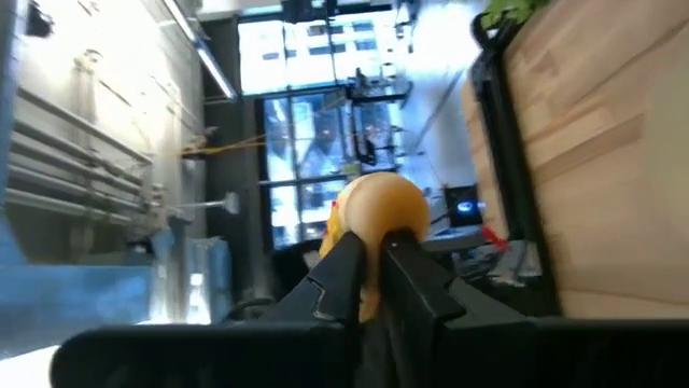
Operator: The spot at pixel column 40, row 96 to the tan underside seen at column 379, row 213, how far?
Robot: 3.07 m
Operator: How far is the spot at pixel column 202, row 77 from me, looking through this camera?
Robot: 4.63 m
Operator: Could you work out the distance between the spot at pixel column 95, row 309 and the spot at pixel column 310, row 198?
Robot: 2.61 m
Operator: how about the tan underside seen at column 379, row 213, is it farther than 0.2 m from the camera
Yes or no?
Robot: no
Operator: Which one is closer up, the spot at pixel column 310, row 198 or the spot at pixel column 626, row 218?
Robot: the spot at pixel column 626, row 218
Operator: Tell me the distance between the camera and the spot at pixel column 95, row 309.
Robot: 2.04 m
Operator: What's the depth to the spot at pixel column 422, row 129?
Robot: 3.84 m
